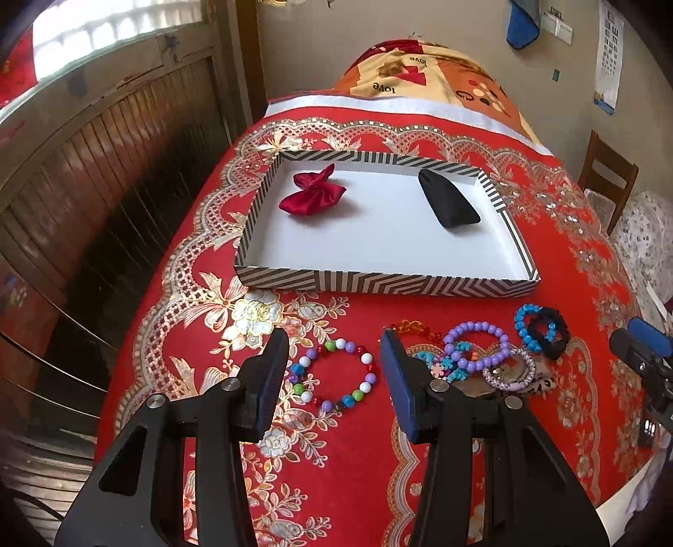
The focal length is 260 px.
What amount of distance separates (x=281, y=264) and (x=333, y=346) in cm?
10.8

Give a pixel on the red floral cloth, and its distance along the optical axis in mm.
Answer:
[378,463], 166 mm

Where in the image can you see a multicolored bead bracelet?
(335, 375)

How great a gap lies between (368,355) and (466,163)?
0.414 meters

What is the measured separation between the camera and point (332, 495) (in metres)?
0.150

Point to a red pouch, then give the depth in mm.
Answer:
(312, 192), 316 mm

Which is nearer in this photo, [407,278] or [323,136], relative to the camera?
[407,278]

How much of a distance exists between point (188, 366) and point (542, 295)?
41.6 cm

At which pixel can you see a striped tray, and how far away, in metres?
(379, 282), 0.235 metres

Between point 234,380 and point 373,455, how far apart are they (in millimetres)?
158

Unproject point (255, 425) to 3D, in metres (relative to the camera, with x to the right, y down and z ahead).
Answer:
(-0.023, 0.044, 0.065)

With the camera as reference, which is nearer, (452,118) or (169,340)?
(169,340)

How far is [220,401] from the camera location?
67 millimetres

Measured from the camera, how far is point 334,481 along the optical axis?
0.517ft

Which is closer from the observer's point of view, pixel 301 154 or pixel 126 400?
pixel 126 400

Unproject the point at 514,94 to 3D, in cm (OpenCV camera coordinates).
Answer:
(61.3, -61.6, 55.0)

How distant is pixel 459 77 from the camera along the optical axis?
504 millimetres

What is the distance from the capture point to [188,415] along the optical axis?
0.065 m

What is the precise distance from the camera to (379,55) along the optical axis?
0.520 meters

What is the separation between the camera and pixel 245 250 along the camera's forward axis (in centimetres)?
25.7

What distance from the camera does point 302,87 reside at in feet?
2.263

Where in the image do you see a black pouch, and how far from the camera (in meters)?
(448, 198), 0.303 meters
